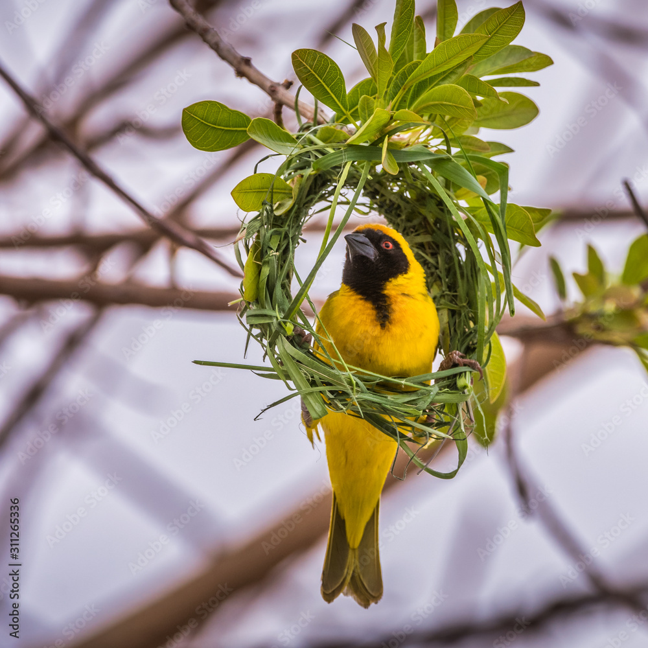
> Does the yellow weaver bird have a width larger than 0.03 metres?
Yes.
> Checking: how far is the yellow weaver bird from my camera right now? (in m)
Roughly 0.309 metres.
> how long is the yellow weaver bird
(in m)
Roughly 0.132 metres.
